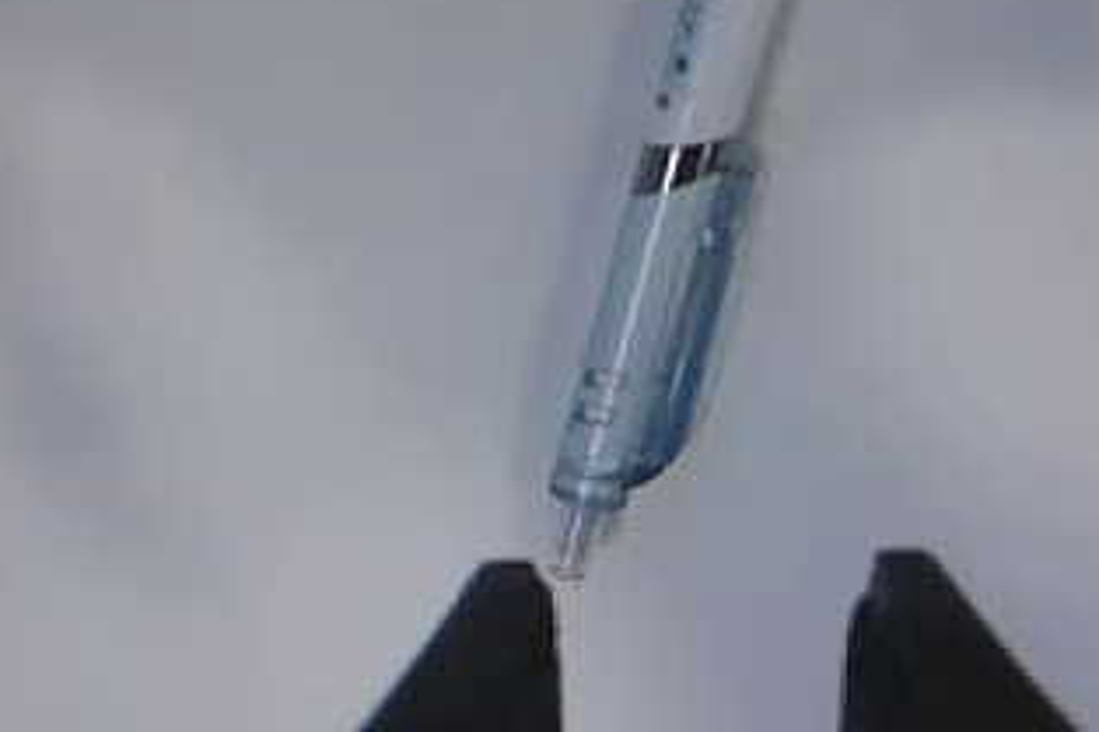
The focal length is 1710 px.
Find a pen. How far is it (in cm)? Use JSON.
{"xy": [645, 362], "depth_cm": 22.4}
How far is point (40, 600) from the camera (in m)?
0.256
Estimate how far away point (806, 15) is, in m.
0.220
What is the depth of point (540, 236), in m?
0.232
